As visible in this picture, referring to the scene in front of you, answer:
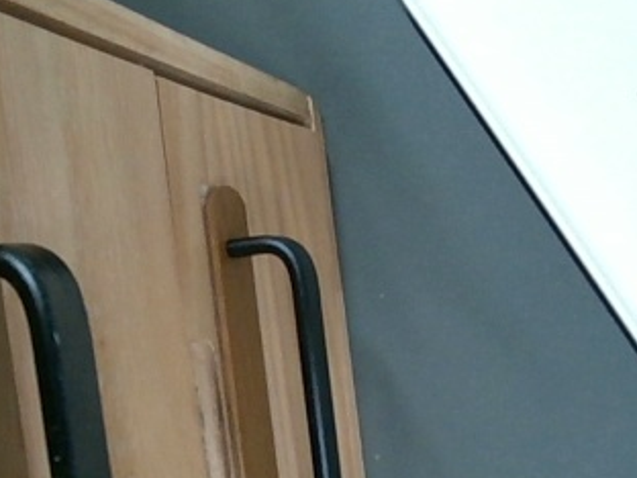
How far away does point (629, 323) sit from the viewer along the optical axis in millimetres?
377

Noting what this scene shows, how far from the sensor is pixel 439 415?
16.27 inches

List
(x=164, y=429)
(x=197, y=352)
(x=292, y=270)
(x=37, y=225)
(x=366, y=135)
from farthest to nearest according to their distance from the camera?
(x=366, y=135) → (x=292, y=270) → (x=197, y=352) → (x=164, y=429) → (x=37, y=225)

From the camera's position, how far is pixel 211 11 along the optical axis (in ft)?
1.50

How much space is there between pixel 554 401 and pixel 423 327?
74mm

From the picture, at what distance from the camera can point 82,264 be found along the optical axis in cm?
22.4

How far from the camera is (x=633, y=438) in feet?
1.24

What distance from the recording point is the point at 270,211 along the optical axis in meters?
0.36

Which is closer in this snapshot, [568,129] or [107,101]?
[107,101]

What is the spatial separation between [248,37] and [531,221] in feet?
0.61

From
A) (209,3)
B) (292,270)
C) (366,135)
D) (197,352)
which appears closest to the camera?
(197,352)

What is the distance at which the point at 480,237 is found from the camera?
1.330 feet

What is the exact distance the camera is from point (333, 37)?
434mm

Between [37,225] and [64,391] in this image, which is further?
[37,225]

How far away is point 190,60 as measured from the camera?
0.31 m

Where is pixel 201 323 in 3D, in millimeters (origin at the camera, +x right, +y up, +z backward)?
(-43, -31, -284)

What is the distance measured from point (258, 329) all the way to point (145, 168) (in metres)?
0.09

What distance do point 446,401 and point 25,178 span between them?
0.887 feet

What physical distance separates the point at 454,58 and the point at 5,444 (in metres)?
0.30

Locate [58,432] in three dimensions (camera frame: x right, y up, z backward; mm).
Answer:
(-54, -40, -155)

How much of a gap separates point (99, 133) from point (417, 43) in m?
0.22

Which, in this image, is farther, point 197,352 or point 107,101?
point 197,352

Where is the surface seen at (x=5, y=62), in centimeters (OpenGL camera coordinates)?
(-8.3, 4.6, -20.8)
